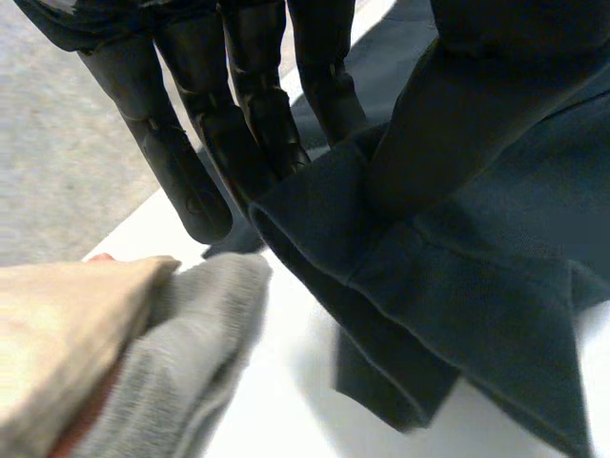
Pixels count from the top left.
What distance separates the spot at 48,114 from the camera?
58.2 cm

How far does the grey cloth at 191,335 sit from the spot at 48,114?
55.9 cm

Give me the depth of the grey cloth at 191,335.
21.0 cm

Looking at this photo, what's the depth of the spot at 117,164?
64.9 cm

Which is farther out, the spot at 35,39 or the spot at 172,413?
the spot at 35,39

